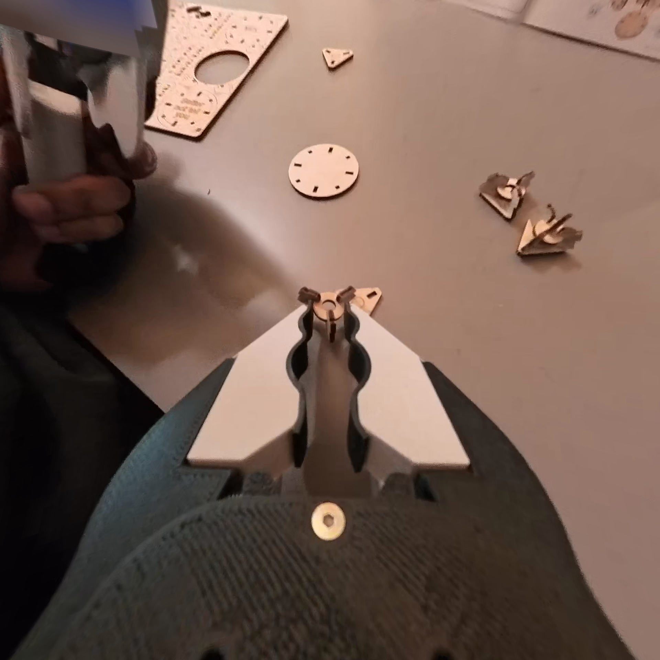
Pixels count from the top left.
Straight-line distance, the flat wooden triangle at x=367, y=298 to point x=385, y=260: 32 mm.
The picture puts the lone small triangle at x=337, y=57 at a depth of 255 mm.
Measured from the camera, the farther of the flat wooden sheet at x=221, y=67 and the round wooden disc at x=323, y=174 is the flat wooden sheet.
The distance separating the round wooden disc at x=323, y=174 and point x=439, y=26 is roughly 215 mm.
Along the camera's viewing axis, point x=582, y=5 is 232 mm out.
